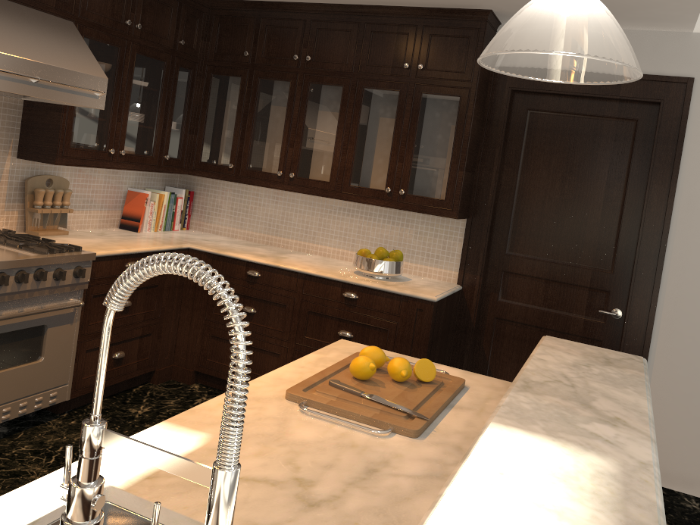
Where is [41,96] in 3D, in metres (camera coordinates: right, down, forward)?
(-1.46, -0.78, 3.09)

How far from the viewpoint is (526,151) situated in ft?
13.8

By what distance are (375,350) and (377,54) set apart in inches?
100.0

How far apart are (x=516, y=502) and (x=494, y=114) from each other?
3.44 meters

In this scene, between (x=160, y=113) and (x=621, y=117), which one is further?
(x=160, y=113)

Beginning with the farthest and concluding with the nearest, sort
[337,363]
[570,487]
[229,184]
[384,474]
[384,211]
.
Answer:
[229,184] > [384,211] > [337,363] > [384,474] > [570,487]

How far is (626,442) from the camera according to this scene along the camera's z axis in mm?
1384

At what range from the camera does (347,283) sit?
3.99 m

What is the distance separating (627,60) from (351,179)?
311 centimetres

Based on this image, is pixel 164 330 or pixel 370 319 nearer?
pixel 370 319

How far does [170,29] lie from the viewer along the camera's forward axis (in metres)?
4.25

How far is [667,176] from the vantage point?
3.83 m

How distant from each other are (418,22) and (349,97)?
63 cm

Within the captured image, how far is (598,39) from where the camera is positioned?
1.17 m

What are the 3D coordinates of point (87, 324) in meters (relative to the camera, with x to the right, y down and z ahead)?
(-1.44, 0.34, 3.70)

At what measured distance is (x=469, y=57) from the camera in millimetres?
3908

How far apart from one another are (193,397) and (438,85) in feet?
8.04

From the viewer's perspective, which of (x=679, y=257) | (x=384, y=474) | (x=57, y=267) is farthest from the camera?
(x=679, y=257)

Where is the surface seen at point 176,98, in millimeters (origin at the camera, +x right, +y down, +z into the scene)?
(-1182, -1119, 4463)

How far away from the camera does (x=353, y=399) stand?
1874 millimetres

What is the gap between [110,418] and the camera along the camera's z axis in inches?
149

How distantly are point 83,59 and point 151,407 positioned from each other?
2.01m

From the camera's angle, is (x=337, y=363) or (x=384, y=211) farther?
(x=384, y=211)
